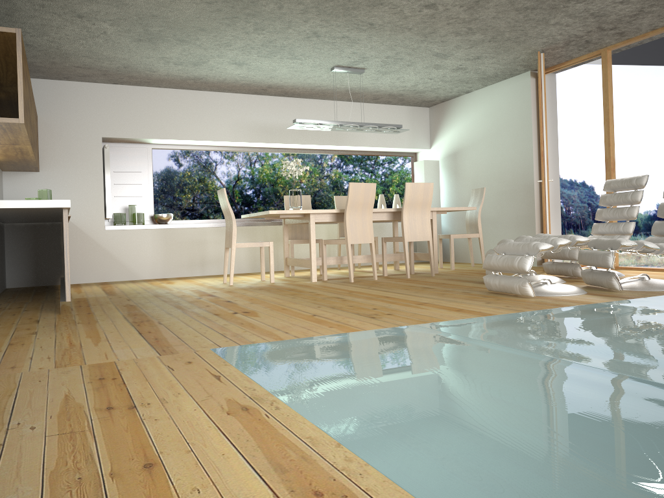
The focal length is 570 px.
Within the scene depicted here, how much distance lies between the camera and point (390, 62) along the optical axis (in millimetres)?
6625

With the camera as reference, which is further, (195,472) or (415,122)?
(415,122)

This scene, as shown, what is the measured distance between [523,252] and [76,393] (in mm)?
3239

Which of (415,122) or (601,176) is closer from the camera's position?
(415,122)

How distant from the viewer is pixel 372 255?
606 centimetres

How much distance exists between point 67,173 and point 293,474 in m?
6.58

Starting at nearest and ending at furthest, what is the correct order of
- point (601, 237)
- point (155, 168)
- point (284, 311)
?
1. point (284, 311)
2. point (601, 237)
3. point (155, 168)

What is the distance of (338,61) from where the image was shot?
6.51 metres

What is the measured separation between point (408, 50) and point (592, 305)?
364cm

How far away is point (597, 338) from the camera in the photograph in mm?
2579

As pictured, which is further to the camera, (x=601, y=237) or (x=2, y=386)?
(x=601, y=237)

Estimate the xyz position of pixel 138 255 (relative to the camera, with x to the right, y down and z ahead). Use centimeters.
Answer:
(-244, 30, 724)

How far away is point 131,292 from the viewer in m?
5.54

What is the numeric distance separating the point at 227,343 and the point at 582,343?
161 centimetres

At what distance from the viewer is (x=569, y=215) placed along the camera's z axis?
69.3ft

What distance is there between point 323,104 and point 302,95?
1.38ft

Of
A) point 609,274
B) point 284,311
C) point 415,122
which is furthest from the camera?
point 415,122

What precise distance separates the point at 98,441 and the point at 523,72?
22.9 feet

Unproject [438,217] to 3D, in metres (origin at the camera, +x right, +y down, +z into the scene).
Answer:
(1.60, -0.21, 8.69)

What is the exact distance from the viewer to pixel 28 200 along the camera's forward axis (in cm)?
382

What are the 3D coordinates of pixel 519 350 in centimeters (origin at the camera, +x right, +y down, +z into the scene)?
(78, 49, 238)

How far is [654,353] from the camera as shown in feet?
7.34

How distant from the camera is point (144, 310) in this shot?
411 cm
